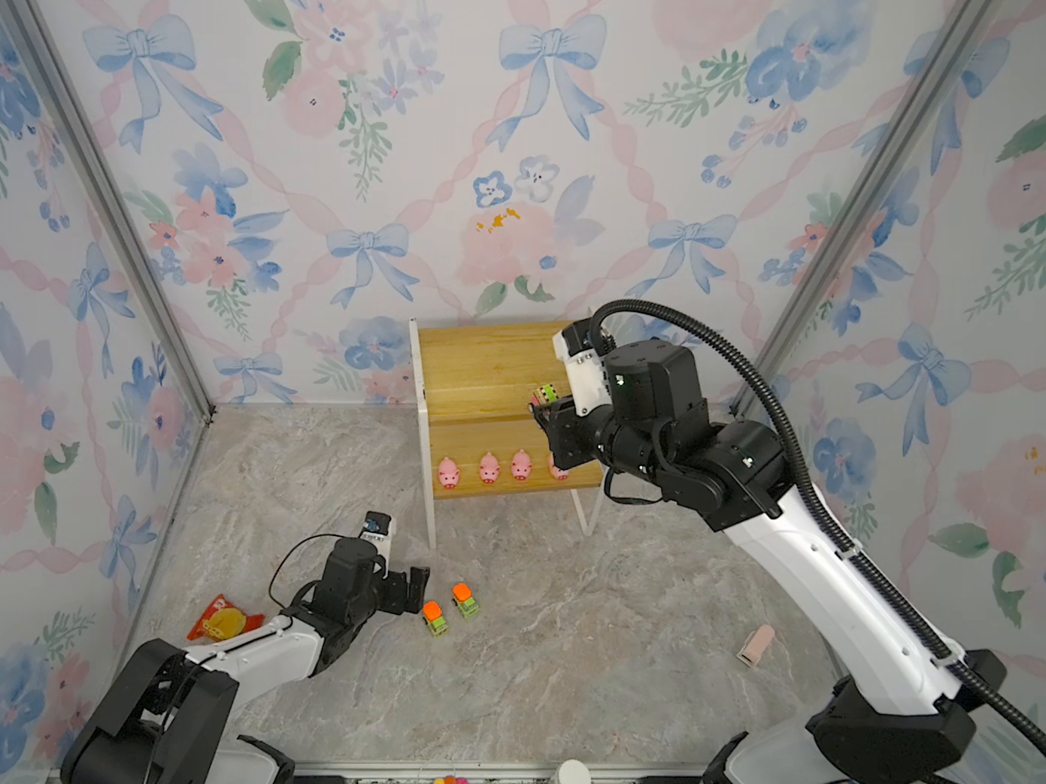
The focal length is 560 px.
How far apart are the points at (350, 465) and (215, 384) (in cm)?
36.1
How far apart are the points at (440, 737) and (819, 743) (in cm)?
49.4
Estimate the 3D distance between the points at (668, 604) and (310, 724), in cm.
60.4
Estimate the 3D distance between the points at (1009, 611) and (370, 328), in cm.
102.7
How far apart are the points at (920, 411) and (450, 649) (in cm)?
76.7
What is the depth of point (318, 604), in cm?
71.2
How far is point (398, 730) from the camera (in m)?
0.82
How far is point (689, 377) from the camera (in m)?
0.46
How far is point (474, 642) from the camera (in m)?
0.90
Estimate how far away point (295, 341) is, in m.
1.13
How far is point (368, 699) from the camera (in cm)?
84.9
